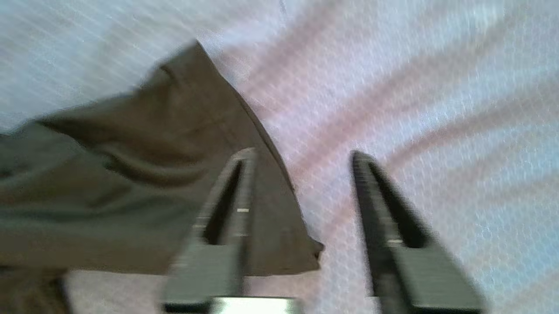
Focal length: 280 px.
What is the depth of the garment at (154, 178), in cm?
19.3
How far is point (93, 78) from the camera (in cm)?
19.9
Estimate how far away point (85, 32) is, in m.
0.19
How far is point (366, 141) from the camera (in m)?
0.21
